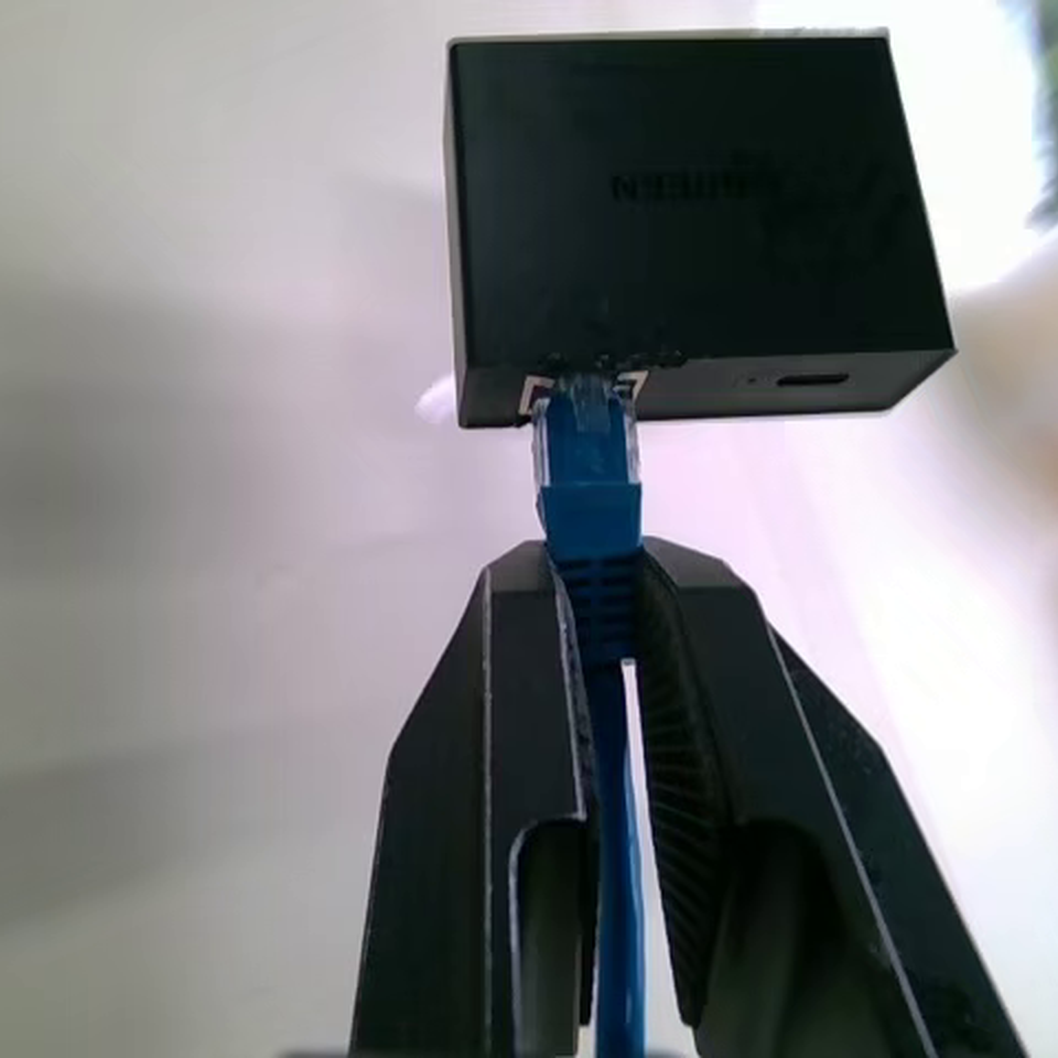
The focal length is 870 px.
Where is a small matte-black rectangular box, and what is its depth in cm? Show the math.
Location: (691, 210)
Opposite edges: (451, 234), (925, 214)
Size in pixels = √((925 − 451)² + (234 − 214)²) = 474 px
Physical size ≈ 5.2 cm
Distance from the camera = focal length × physical size / size in pixels = 870 × 5.2 / 474 = 9.5 cm
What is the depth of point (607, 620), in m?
0.093
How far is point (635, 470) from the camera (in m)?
0.093
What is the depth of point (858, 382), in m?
0.098
